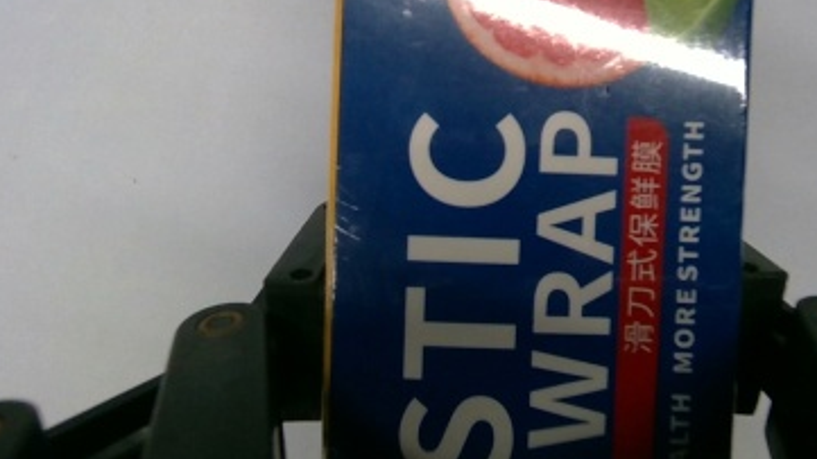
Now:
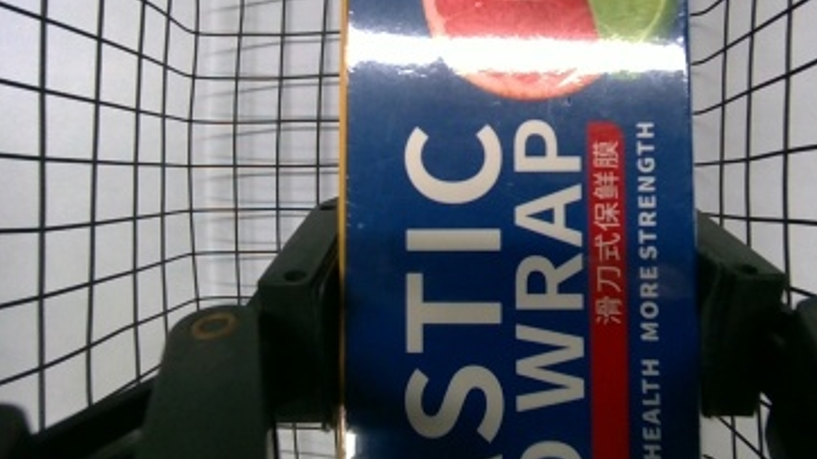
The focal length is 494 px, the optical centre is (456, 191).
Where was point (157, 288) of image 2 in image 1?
out of view
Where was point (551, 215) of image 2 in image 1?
moved
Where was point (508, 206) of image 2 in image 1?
moved
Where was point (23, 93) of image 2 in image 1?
out of view
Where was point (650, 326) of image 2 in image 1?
moved
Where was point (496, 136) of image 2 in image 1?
moved
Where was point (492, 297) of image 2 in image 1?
moved
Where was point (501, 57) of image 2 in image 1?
moved
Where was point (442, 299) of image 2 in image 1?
moved
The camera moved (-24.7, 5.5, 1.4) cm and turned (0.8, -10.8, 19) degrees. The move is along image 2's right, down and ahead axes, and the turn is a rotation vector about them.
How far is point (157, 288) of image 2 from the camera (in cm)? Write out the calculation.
Match in image 1: out of view, so can't triangulate
Depth by eye: about 15.9 cm
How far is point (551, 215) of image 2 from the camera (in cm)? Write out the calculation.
Match in image 1: it moved, so can't triangulate
Depth by eye: about 6.2 cm
